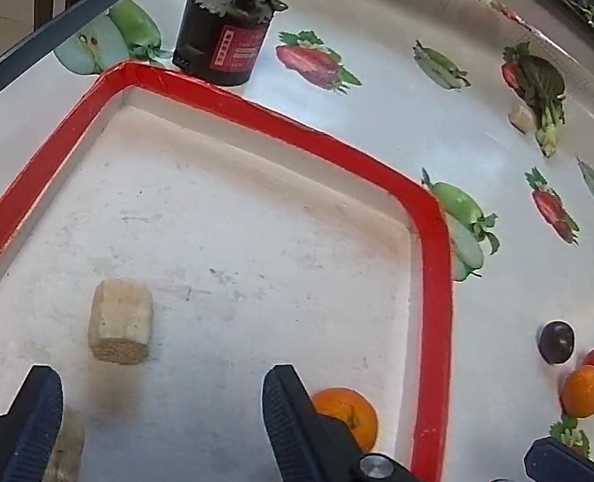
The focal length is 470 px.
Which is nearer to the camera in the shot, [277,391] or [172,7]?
[277,391]

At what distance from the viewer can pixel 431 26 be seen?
1.778 ft

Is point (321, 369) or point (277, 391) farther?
point (321, 369)

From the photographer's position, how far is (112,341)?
154 millimetres

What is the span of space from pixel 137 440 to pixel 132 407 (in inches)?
0.52

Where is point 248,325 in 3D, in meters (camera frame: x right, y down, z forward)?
(-0.021, 0.037, 0.204)

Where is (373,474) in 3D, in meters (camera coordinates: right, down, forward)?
(0.017, 0.042, 0.079)

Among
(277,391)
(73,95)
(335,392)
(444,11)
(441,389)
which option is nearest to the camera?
(277,391)

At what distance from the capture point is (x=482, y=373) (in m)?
0.255

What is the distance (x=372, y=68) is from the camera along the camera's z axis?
0.409 m

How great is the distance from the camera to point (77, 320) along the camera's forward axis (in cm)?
17.1

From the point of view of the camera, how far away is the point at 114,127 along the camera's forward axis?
0.238 meters

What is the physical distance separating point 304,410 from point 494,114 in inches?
18.76

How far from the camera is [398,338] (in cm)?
23.9

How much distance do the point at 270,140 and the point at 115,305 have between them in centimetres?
14.1

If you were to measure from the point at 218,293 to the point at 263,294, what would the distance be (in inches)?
0.87

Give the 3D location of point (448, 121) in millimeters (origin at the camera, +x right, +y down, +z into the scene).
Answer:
(146, -108, 412)

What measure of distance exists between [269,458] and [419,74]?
1.311ft

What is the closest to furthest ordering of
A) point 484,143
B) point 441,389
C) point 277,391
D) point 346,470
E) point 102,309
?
point 346,470, point 277,391, point 102,309, point 441,389, point 484,143

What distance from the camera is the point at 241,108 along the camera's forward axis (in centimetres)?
25.1

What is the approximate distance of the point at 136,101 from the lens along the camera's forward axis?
9.88 inches

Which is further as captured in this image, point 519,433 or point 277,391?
point 519,433

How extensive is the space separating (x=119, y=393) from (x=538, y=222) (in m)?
0.373
